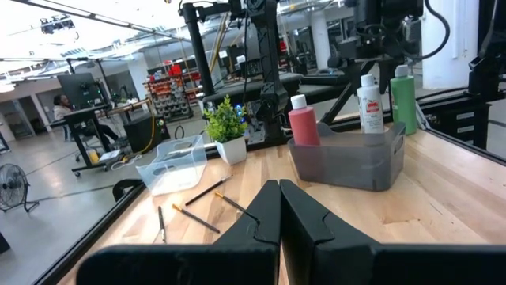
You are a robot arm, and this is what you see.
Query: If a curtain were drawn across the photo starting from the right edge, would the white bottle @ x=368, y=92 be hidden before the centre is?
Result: Yes
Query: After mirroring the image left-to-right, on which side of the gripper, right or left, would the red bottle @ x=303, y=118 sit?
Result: Left
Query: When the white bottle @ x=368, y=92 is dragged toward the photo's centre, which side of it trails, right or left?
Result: Right
